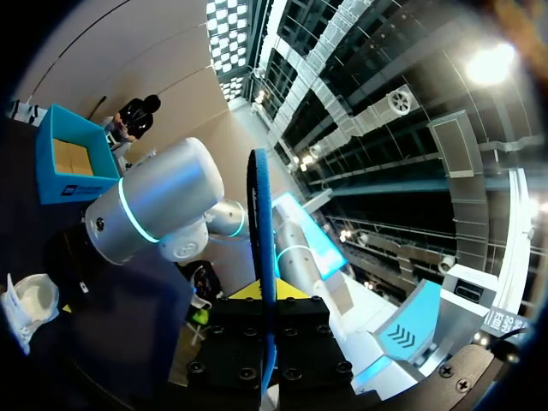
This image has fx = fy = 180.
Input: Is it the case that the spot at pixel x=329, y=163 lies farther from the camera than the spot at pixel x=243, y=128?
(A) No (B) Yes
Output: B
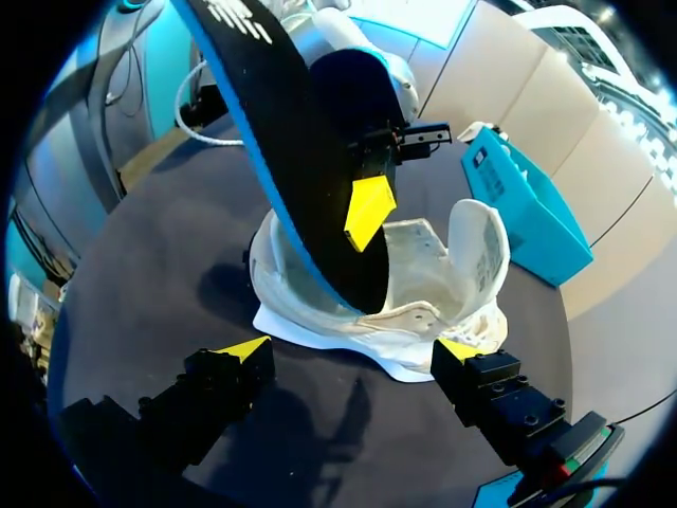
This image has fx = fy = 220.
Input: Is it the case that the insole at x=285, y=138 lies farther from the camera than the spot at pixel x=330, y=308?
(A) Yes (B) No
Output: B
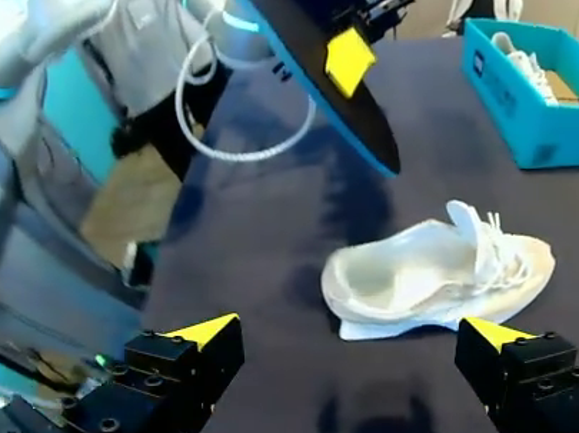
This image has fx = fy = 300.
Input: Is it the case that the shoe at x=438, y=272 lies farther from the camera than the spot at pixel x=326, y=209?
(A) Yes (B) No
Output: B
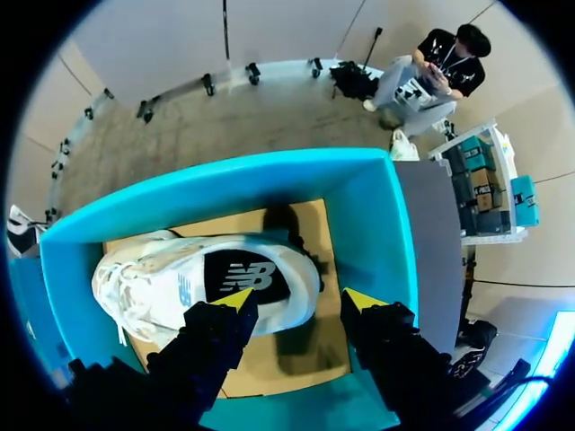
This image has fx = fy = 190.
Input: Is it the case that the pale grey shoe at x=163, y=279 lies farther from the camera than the spot at pixel x=233, y=318?
(A) No (B) Yes
Output: B
